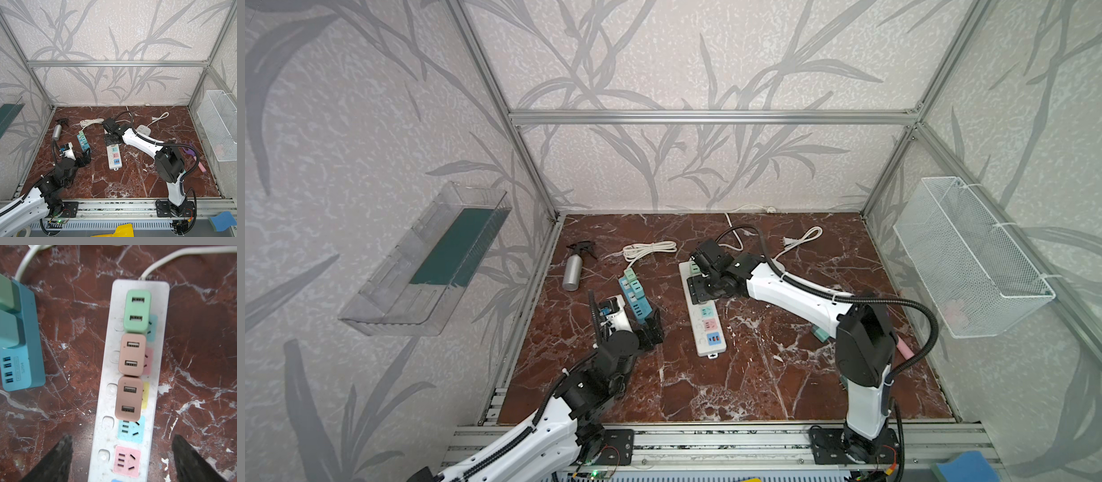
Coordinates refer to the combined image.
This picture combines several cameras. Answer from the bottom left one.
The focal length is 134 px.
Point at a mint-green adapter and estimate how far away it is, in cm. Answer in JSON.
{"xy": [137, 310], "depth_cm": 13.5}
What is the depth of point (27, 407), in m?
0.231
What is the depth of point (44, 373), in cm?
22.7
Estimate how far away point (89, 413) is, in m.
0.216
